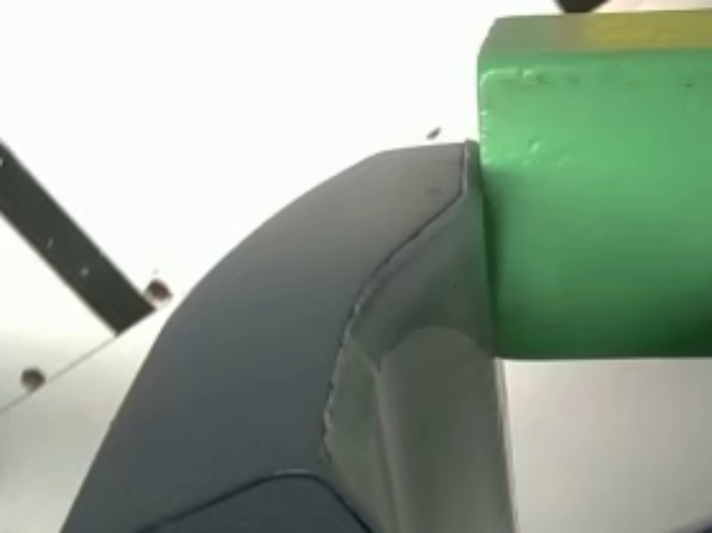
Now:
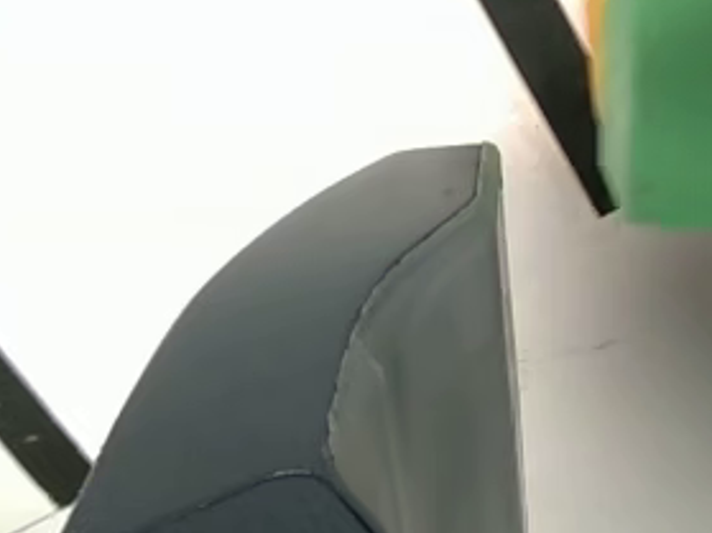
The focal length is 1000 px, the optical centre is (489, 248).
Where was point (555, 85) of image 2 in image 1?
out of view
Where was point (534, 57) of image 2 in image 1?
out of view
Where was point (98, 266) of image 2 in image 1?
[122, 106]
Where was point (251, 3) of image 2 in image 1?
out of view
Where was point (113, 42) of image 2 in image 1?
out of view
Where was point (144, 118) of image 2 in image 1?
out of view
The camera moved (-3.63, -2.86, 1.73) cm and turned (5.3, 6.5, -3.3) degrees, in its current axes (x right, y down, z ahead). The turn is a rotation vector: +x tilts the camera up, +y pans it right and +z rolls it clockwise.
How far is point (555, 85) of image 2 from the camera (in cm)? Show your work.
Match in image 1: out of view, so can't triangulate
Estimated depth ~ 26.2 cm
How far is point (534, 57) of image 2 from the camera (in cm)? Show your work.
Match in image 1: out of view, so can't triangulate
Estimated depth ~ 25.9 cm
